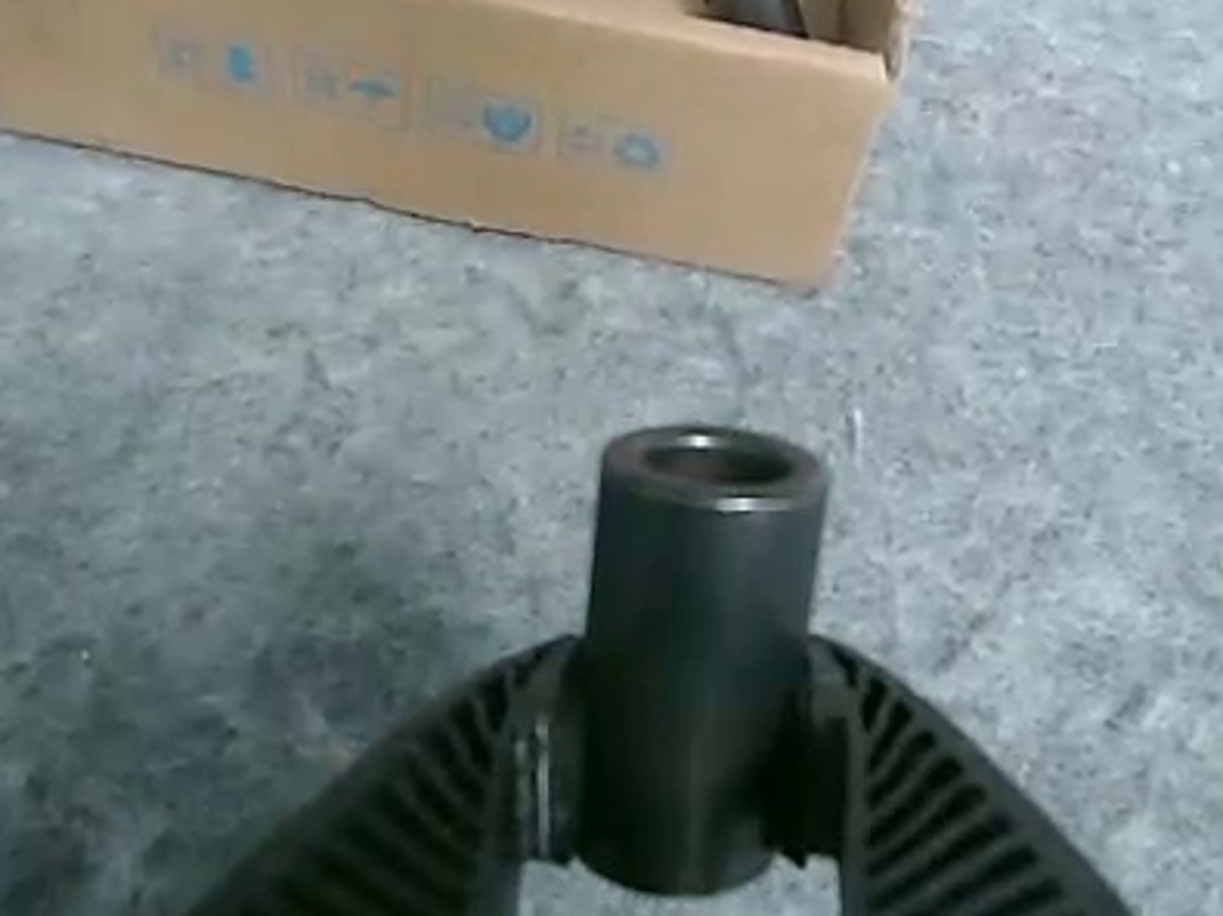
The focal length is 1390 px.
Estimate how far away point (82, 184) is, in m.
0.24
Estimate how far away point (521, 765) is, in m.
0.11
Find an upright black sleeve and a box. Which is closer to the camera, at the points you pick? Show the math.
Upright black sleeve: pixel (707, 601), depth ~ 11.6 cm
Box: pixel (354, 75), depth ~ 22.8 cm
Depths: 11.6 < 22.8
Answer: upright black sleeve
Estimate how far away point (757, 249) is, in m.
0.25
